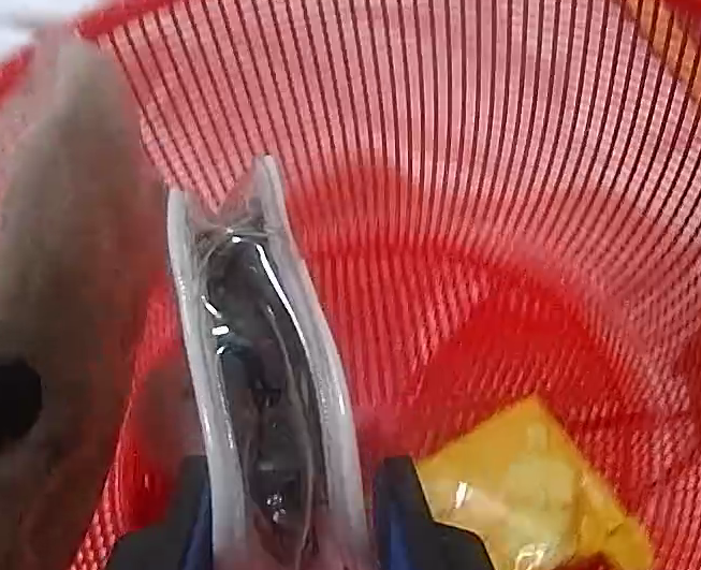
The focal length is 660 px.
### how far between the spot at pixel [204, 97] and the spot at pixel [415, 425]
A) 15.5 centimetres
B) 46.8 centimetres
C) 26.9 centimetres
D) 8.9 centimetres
A)

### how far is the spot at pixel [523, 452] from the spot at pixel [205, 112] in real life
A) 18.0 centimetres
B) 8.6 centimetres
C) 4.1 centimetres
A)

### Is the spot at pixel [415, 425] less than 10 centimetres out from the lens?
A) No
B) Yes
A)

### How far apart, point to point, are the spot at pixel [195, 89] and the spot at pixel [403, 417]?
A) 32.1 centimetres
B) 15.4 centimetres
B)

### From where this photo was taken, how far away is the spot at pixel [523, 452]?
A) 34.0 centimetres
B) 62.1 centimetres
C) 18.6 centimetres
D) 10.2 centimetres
C)

